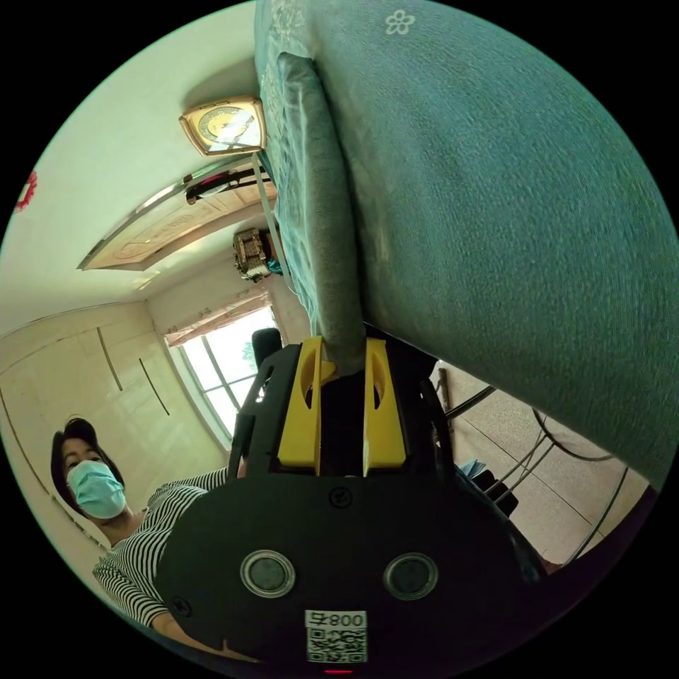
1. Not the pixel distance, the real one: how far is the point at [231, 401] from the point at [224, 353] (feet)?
3.5ft
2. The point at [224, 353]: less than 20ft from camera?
yep
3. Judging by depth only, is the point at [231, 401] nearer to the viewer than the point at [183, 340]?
nope
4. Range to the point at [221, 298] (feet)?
9.9ft
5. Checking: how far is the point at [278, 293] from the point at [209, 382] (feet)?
7.8ft
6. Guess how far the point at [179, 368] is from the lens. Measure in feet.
10.4ft
